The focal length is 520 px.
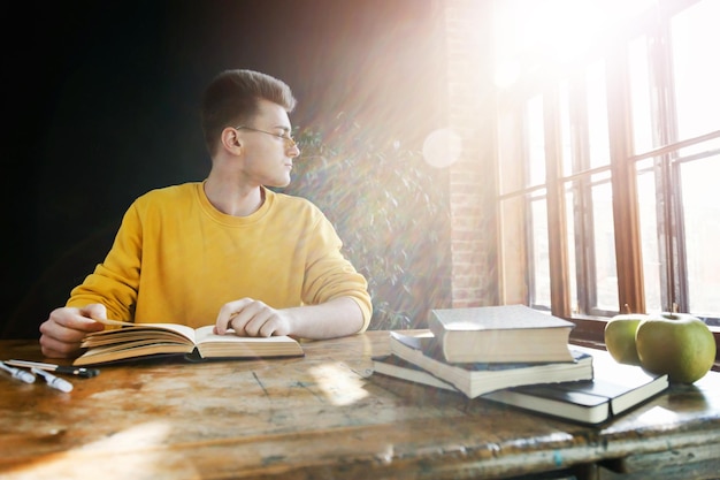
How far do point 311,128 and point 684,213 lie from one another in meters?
2.02

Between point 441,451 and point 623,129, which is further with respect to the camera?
point 623,129

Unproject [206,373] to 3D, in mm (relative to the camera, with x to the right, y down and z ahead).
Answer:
(-246, 214, 828)

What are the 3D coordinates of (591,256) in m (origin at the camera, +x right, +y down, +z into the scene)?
(1.24, 0.09, 2.75)

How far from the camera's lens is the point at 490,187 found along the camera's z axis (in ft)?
11.9

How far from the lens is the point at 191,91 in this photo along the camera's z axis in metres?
2.89

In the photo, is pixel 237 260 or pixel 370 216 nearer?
pixel 237 260

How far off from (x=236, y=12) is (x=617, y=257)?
249cm

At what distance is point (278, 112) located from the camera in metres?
2.13

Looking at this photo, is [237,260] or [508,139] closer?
[237,260]

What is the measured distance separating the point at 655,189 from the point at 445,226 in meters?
1.43

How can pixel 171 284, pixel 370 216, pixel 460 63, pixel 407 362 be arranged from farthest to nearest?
pixel 460 63 > pixel 370 216 > pixel 171 284 > pixel 407 362

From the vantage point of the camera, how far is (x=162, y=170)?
281 centimetres

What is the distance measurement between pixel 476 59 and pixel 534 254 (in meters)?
1.49

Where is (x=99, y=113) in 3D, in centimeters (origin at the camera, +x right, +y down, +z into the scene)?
(-138, -67, 273)

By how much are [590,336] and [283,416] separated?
250 centimetres

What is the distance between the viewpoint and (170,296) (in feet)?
5.82

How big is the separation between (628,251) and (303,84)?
2.07 m

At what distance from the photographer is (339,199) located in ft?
10.1

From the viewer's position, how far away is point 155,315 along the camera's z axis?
1.74m

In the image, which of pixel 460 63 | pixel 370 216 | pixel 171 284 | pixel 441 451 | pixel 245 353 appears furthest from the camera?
pixel 460 63

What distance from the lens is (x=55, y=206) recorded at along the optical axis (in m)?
2.66

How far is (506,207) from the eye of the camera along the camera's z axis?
3512 millimetres
